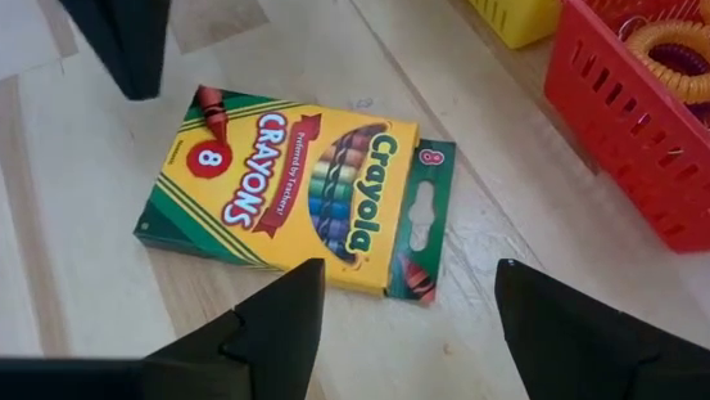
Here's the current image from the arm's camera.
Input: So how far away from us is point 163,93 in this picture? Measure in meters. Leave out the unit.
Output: 0.192
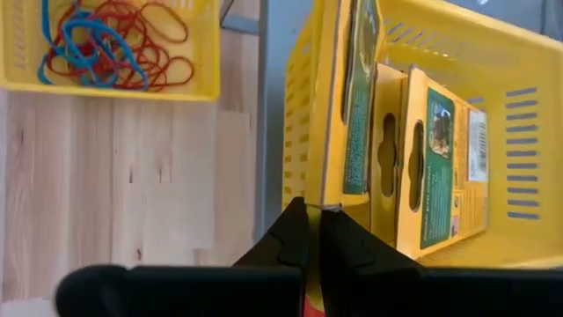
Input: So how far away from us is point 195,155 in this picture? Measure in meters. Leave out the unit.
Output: 0.302
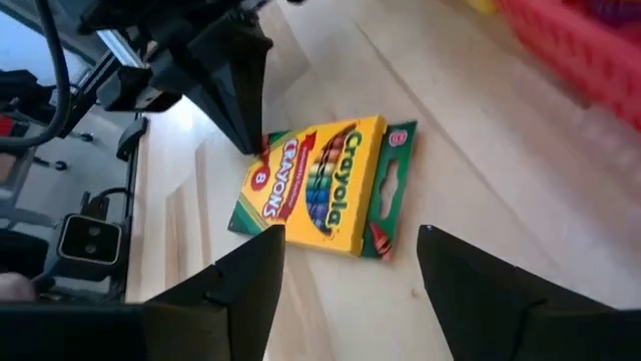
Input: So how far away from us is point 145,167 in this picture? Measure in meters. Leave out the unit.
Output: 0.347
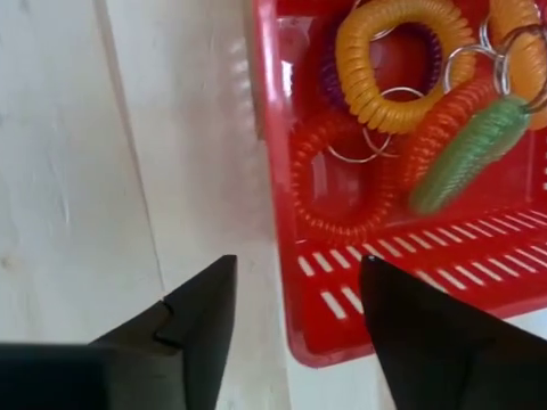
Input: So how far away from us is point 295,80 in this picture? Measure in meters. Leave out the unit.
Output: 0.131
